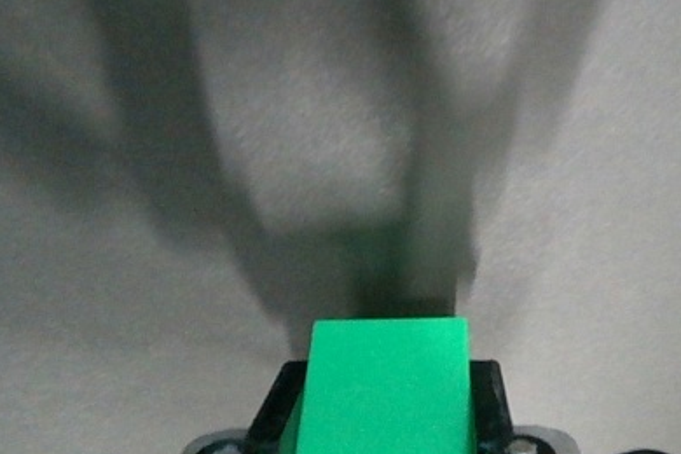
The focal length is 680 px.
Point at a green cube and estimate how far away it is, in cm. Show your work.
Position in the image: (385, 437)
Edges: (301, 426), (472, 426)
Apparent size = 472 - 301 = 171 px
Actual size ≈ 3.3 cm
Distance = focal length * actual size / apparent size = 680 * 3.3 / 171 = 13.1 cm
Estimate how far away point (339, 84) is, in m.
0.13
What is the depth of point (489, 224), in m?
0.15
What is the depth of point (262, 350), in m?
0.18
